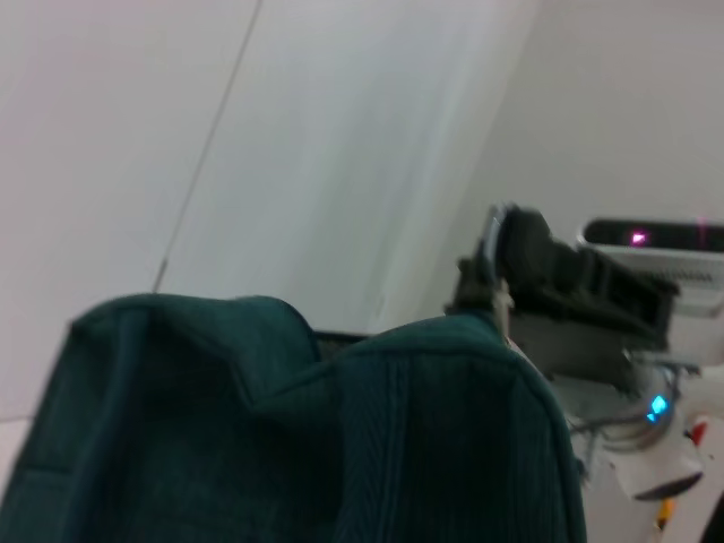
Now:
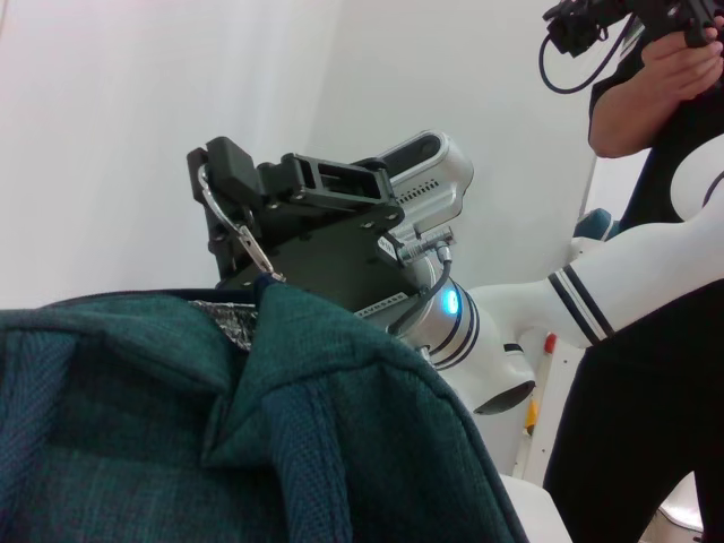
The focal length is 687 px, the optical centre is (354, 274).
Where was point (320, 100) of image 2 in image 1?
[483, 152]
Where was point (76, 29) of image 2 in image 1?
[287, 76]
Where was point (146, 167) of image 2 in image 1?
[322, 205]
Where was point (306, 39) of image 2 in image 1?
[479, 93]
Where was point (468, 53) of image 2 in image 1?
[644, 119]
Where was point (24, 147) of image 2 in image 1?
[229, 178]
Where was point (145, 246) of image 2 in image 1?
[308, 277]
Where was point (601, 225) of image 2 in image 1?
out of view
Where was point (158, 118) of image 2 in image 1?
[340, 160]
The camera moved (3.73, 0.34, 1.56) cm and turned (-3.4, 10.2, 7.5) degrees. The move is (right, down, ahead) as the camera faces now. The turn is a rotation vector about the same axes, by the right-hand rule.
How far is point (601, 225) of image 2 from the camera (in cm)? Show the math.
In image 1: out of view, so can't triangulate
Depth by eye: about 147.5 cm
